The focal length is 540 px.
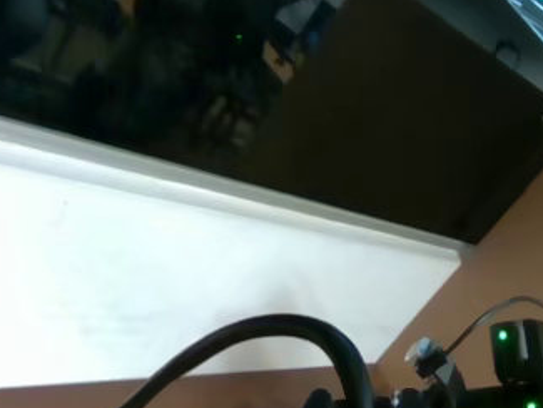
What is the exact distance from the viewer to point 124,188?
67.7cm

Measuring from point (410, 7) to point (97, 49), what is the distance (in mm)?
451

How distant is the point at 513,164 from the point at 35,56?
983 mm

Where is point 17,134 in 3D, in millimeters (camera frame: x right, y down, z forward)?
(-255, -70, 610)

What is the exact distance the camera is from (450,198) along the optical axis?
3.799 ft

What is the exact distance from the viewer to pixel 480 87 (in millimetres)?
988

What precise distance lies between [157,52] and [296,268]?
0.419m

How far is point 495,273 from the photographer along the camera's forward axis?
1145mm

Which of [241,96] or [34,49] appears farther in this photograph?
[241,96]

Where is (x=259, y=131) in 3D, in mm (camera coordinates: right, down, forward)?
(-13, -107, 826)

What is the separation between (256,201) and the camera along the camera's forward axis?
81.3 centimetres

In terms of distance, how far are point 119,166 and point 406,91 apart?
0.491 meters

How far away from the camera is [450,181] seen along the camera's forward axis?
111.9 cm

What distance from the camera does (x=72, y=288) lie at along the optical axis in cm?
73.9

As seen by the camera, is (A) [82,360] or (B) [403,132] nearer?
(A) [82,360]

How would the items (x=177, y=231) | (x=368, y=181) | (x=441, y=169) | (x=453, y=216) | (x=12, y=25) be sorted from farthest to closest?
(x=453, y=216), (x=441, y=169), (x=368, y=181), (x=177, y=231), (x=12, y=25)

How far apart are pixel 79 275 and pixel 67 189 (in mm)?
138

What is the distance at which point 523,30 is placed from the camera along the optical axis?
3.139 ft

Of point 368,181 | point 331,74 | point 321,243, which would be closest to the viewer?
point 331,74

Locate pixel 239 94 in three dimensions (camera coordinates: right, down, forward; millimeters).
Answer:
(-39, -150, 773)

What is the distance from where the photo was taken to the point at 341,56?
0.814 m

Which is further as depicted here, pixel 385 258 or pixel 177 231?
pixel 385 258

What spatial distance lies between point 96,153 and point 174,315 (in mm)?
308
